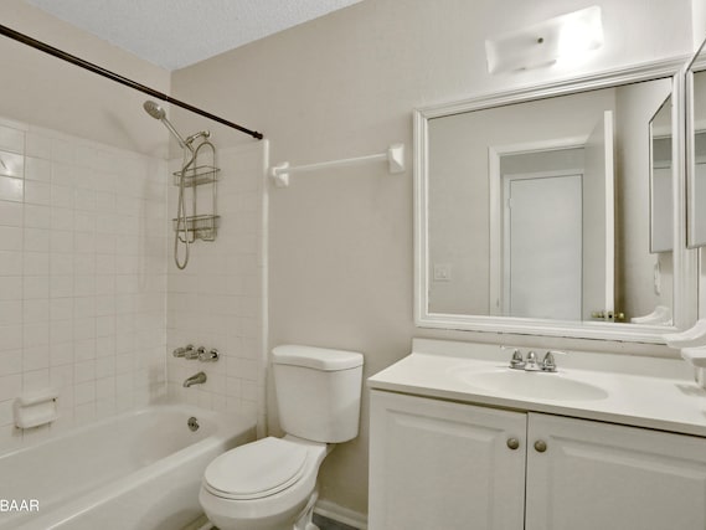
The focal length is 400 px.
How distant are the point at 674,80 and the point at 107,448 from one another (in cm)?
286

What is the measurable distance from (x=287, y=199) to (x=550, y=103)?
4.01ft

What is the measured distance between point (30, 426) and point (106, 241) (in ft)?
3.08

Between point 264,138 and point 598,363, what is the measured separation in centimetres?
180

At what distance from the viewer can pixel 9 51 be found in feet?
5.67

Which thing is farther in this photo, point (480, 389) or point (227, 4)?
point (227, 4)

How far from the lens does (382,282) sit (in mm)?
1800

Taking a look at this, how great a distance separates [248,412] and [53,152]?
1.63 m

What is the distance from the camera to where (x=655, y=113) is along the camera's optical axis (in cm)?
141

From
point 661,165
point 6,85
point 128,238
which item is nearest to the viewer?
point 661,165

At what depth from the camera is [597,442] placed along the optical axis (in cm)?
105

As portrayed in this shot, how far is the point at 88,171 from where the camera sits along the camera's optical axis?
6.65 feet

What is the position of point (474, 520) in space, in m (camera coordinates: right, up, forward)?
(0.35, -0.73, 1.16)

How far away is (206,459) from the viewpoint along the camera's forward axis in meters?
1.71

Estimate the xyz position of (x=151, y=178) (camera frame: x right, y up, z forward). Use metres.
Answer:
(-1.22, 0.53, 2.37)

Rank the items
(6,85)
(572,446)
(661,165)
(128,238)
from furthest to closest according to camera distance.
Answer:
(128,238) → (6,85) → (661,165) → (572,446)

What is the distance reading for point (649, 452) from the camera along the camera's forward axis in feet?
3.29

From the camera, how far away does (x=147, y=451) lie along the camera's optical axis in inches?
83.8

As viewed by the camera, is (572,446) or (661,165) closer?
(572,446)

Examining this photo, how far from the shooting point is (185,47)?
219 centimetres

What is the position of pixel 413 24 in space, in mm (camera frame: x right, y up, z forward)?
(260, 1040, 1736)

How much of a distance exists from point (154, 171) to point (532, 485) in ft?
7.95

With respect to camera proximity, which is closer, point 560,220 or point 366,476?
point 560,220
